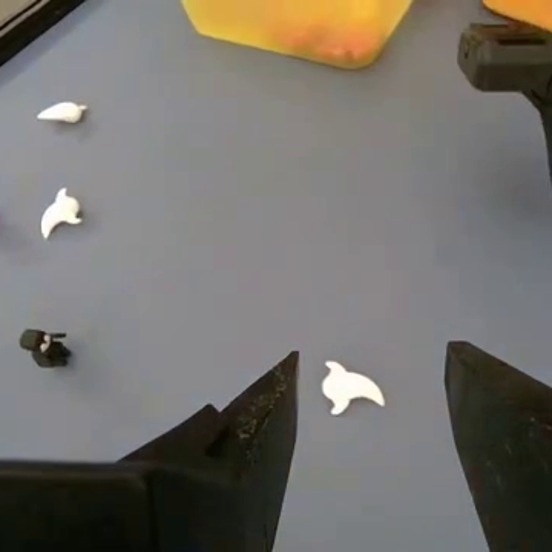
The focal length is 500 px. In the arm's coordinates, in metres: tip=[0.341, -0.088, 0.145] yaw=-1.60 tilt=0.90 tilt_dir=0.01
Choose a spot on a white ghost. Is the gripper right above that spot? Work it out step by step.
White ghost: at (354, 388)
Where the gripper would land: (351, 486)
Gap right in the image: about 0.004 m
Gap up in the image: about 0.046 m
Image right, in the arm's axes = (cos(yaw), sin(yaw)) = (cos(-1.60), sin(-1.60)) = (-0.029, -1.000)
Image up, in the arm's axes = (-sin(yaw), cos(yaw)) = (1.000, -0.029)
Move = gap right * image right + gap up * image up = 0.004 * (-0.029, -1.000) + 0.046 * (1.000, -0.029) = (0.046, -0.005) m
New position = tip + move = (0.341, -0.088) + (0.046, -0.005) = (0.387, -0.093) m
Length of the move = sqrt(0.046^2 + (-0.005)^2) = 0.046 m
Lined up (within 0.02 m)? 0.046 >= 0.02, so no
